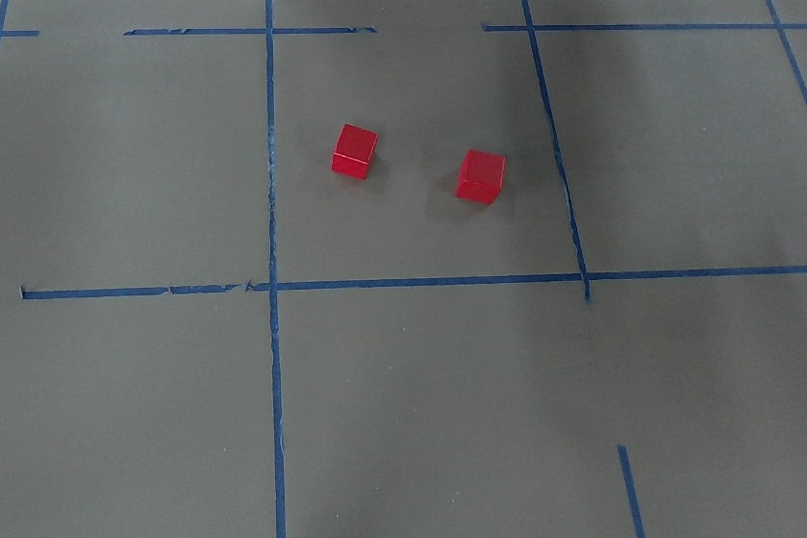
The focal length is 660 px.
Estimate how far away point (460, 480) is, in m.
0.752
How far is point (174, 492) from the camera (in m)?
0.733
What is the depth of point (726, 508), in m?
0.751
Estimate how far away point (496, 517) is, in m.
0.738
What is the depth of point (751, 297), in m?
0.854
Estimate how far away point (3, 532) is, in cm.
71.1
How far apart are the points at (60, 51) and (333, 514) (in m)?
0.727
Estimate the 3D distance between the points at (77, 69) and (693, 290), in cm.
89.2
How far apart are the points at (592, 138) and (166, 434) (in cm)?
69.4
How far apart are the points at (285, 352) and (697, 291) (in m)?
0.534
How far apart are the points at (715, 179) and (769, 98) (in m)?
0.180
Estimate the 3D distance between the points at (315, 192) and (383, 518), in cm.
40.3
